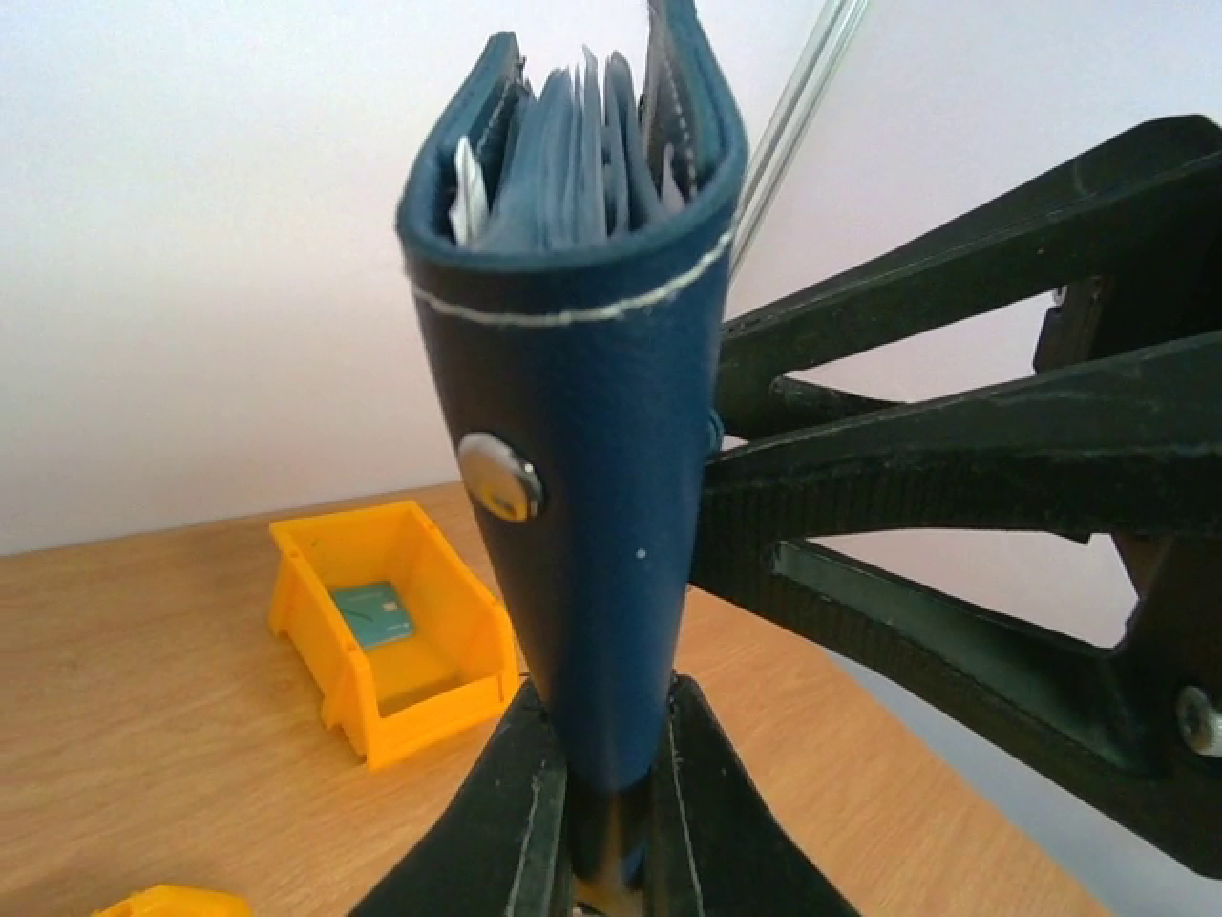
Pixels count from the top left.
Prompt: Please give distance of the blue card marked VIP at (375,616) from the small yellow bin at (426,660). Give it in centimeters. Answer in JSON.
Response: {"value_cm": 5.5}

Prompt: Is the small yellow bin at (426,660)'s width under 20 centimeters? Answer in JSON.
Response: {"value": true}

Prompt: What's the span of the small yellow bin at (426,660) along its longest direction in centimeters? Answer in JSON.
Response: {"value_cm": 18.1}

